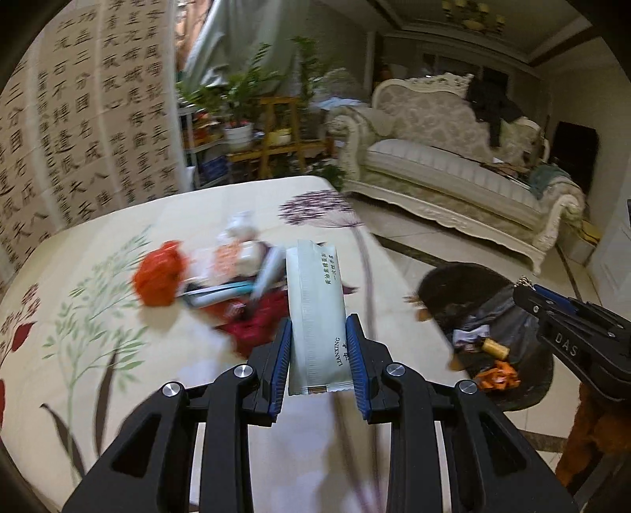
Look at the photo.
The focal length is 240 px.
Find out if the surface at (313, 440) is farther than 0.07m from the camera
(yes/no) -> yes
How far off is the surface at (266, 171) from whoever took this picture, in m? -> The camera sees the surface at (266, 171) at a depth of 1.192m.
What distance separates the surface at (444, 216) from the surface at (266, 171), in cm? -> A string stretched from the surface at (444, 216) to the surface at (266, 171) would measure 113.6cm.
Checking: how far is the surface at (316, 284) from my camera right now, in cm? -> Relative to the camera, the surface at (316, 284) sits at a depth of 13.0cm.
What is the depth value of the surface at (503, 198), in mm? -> The depth of the surface at (503, 198) is 1091mm.
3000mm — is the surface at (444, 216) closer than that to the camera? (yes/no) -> yes
